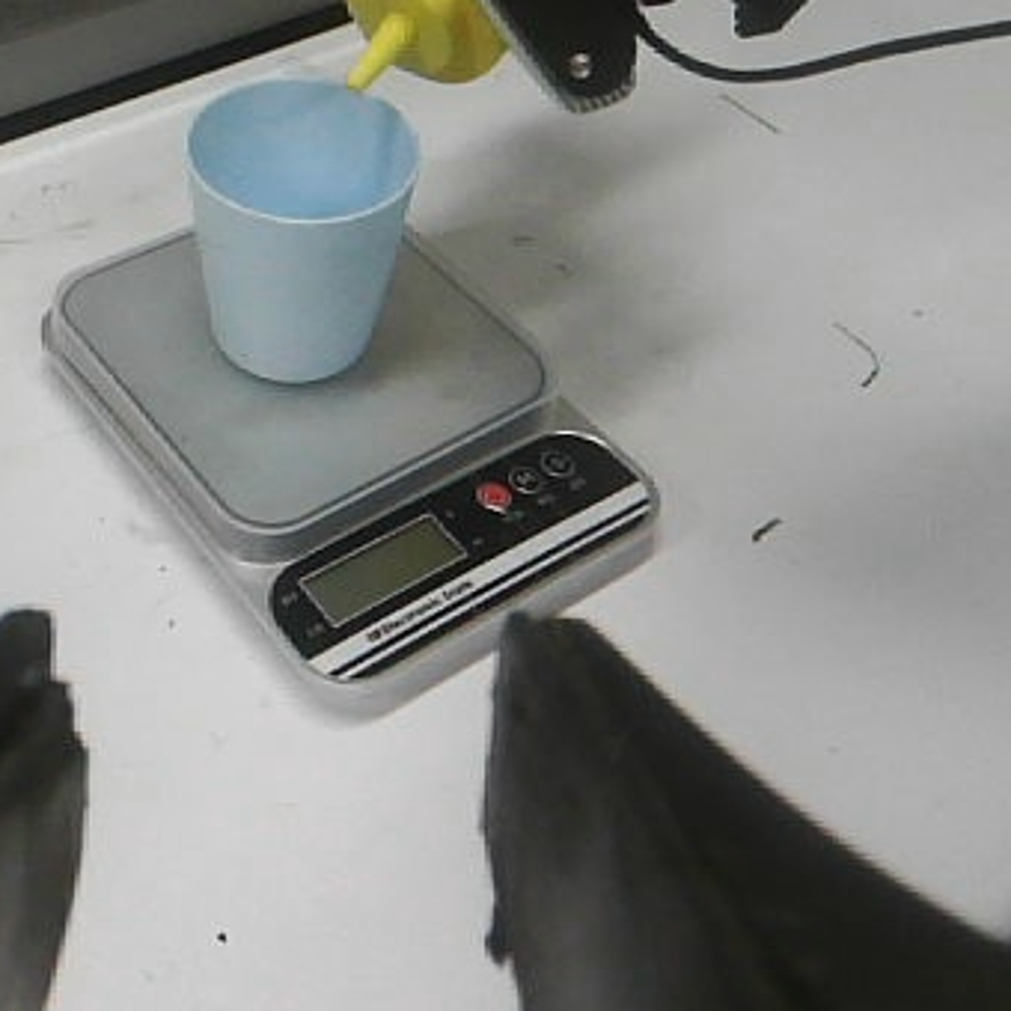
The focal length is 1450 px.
> Would panning the wrist camera slightly right bring the cup nearer the image centre?
No
> Which way must the camera pan, left or right, for the cup to arrive at the middle of the frame?
Left
